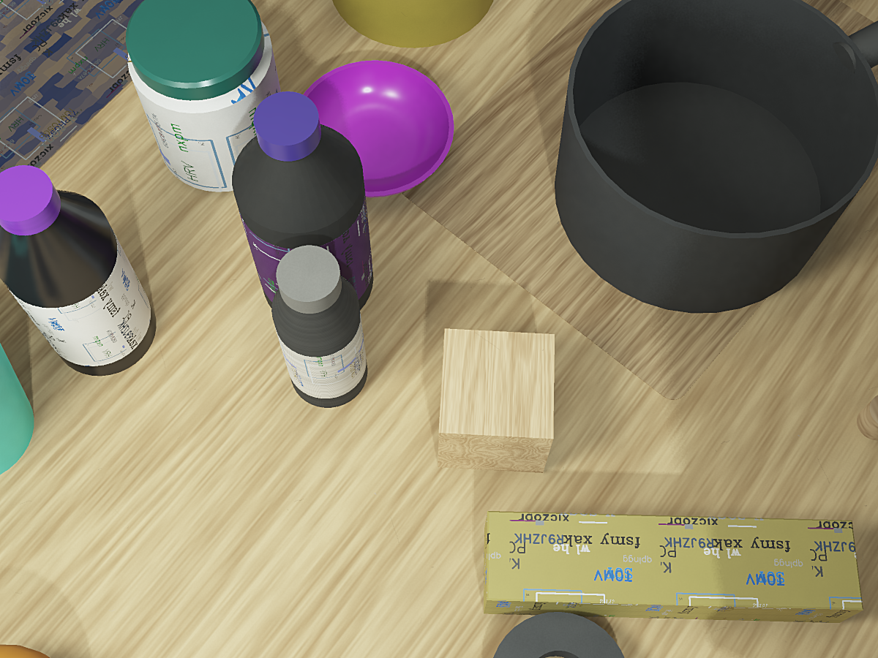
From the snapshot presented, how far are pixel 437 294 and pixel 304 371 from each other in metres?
0.111

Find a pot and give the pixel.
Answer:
[713, 145]

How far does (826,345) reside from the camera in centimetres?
65.8

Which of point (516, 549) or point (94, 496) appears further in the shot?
point (94, 496)

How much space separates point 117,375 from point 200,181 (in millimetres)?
126

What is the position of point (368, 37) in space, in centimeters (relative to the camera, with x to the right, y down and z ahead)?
(-4.6, -19.1, 74.7)

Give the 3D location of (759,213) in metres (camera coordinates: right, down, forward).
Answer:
(0.194, -0.070, 0.689)

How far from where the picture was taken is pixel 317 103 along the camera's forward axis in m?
0.706

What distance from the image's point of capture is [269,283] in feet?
2.045

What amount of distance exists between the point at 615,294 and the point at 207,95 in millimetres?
258

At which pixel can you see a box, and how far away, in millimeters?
(671, 566), 567 millimeters

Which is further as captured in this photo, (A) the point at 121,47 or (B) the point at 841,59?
(A) the point at 121,47

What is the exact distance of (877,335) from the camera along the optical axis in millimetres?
661

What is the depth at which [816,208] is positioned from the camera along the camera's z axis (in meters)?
0.691

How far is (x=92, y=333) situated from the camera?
598 mm

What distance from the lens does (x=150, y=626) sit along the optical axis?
590 millimetres

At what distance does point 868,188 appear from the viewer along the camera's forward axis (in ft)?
2.304

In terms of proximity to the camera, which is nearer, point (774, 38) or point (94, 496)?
point (94, 496)

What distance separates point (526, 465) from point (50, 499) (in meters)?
0.259
